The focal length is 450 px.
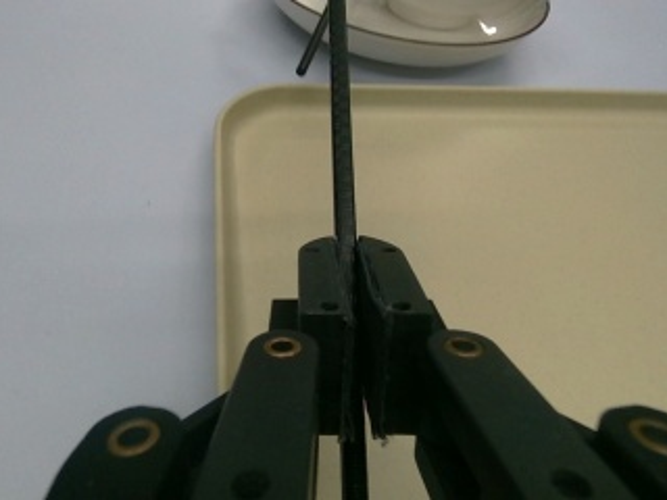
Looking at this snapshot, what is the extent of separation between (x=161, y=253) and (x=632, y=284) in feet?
0.614

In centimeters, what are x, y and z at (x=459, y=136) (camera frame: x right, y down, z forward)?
(6.3, -5.8, 23.5)

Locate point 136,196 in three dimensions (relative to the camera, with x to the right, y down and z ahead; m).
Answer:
(-0.082, -0.022, 0.182)

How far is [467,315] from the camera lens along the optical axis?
16.7 cm

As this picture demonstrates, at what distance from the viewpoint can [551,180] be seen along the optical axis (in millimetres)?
224

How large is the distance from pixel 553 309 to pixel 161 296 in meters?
0.144

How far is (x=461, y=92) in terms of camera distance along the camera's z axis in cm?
23.9

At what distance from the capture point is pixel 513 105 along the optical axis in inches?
9.78

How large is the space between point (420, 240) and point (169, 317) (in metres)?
0.101

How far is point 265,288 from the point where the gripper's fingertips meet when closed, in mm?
54

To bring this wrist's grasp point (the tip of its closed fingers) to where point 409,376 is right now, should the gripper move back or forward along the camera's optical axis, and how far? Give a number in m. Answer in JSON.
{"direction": "back", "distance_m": 0.037}

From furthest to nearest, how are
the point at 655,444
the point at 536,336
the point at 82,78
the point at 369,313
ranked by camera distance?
1. the point at 82,78
2. the point at 536,336
3. the point at 369,313
4. the point at 655,444

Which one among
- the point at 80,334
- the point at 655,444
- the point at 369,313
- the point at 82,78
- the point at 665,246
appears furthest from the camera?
the point at 82,78

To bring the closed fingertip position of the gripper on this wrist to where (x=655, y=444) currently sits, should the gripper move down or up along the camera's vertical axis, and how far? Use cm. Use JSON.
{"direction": "down", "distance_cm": 1.7}

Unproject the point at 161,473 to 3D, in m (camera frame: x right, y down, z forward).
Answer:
(-0.019, 0.025, 0.049)

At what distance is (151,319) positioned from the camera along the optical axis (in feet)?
0.489

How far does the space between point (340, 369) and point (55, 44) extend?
0.267 m

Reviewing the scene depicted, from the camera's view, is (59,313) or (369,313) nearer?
(369,313)

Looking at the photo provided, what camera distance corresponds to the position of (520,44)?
1.045 ft

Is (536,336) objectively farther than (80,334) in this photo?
Yes

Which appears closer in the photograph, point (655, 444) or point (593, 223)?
point (655, 444)

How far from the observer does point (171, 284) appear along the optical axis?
159 mm

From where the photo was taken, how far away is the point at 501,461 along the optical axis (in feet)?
0.162

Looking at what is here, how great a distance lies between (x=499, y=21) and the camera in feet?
0.938

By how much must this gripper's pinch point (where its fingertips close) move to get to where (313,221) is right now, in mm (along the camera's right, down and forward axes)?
(-10, -19, 70)

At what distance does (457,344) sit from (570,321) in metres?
0.121

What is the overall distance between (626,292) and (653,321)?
0.045ft
